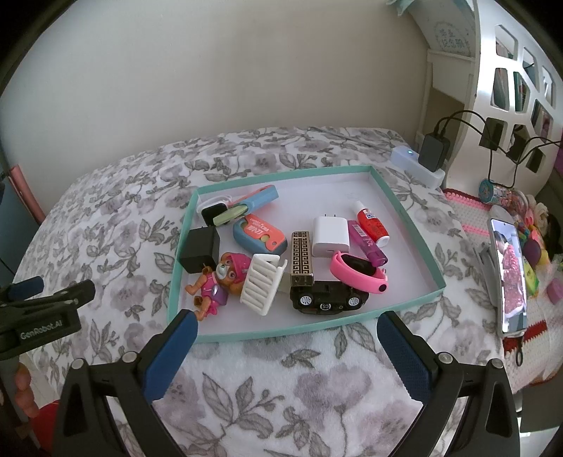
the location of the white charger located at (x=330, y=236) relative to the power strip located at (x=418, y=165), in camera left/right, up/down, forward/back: 0.200 metres left, 0.144 metres down and 0.095 metres back
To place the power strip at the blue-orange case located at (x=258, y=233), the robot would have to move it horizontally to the left in the image.
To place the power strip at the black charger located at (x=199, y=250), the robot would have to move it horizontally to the left in the image.
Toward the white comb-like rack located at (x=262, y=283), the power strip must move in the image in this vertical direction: down.
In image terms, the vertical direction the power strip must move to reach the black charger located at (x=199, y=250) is down.
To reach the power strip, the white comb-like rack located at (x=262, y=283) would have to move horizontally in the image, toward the right.
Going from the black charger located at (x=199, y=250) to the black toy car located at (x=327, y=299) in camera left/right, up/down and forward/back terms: 0.136 metres right, 0.043 metres down and 0.046 metres back.
